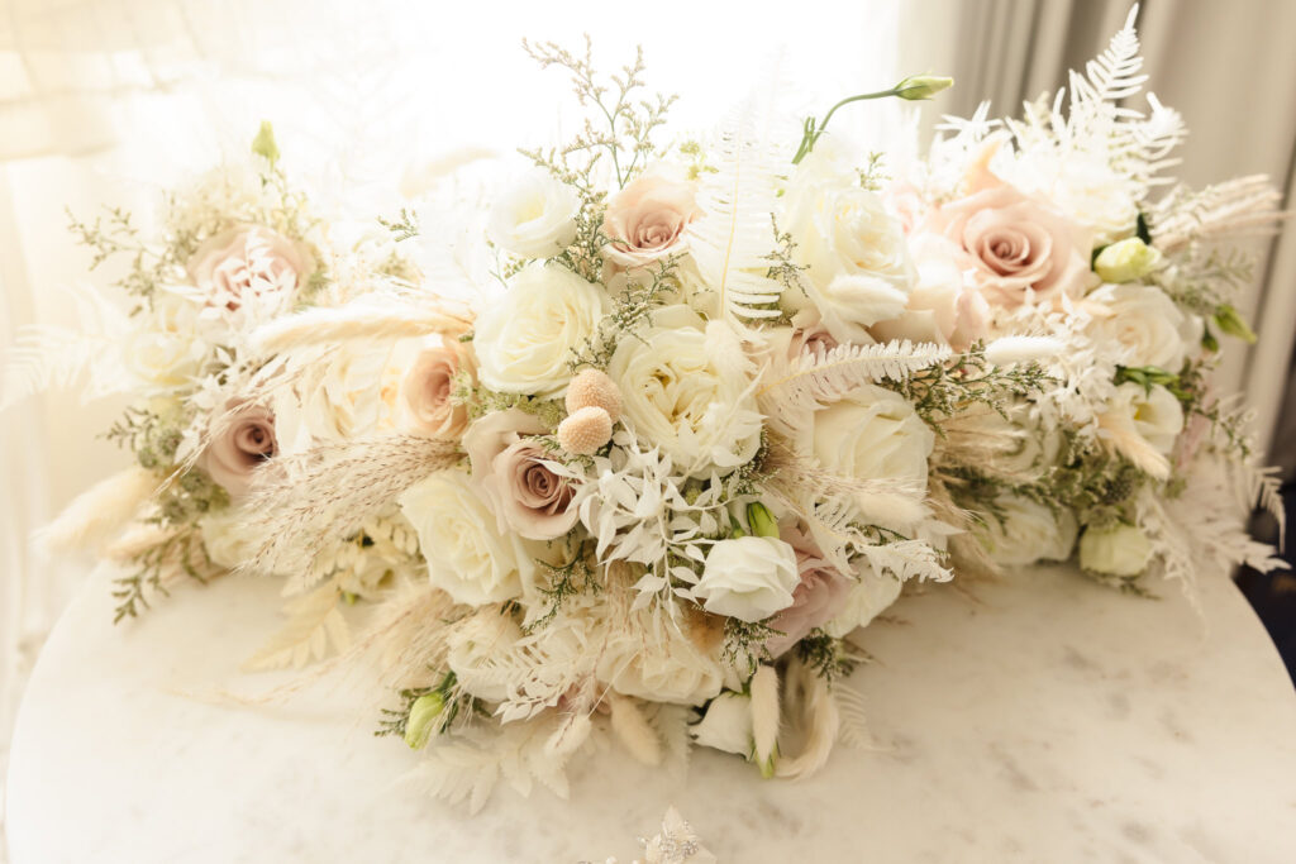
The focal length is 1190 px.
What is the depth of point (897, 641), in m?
0.754
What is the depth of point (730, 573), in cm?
56.2
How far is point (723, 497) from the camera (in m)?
0.605
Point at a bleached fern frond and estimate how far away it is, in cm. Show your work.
Pixel: (739, 219)
Opposite edges: (737, 323), (749, 100)
Span in the image = sqrt((749 - 737)^2 + (323 - 100)^2) = 223 px
Physical span ≈ 11.0 cm
Depth = focal length * physical span / span in the image = 1190 * 11.0 / 223 = 58.7 cm
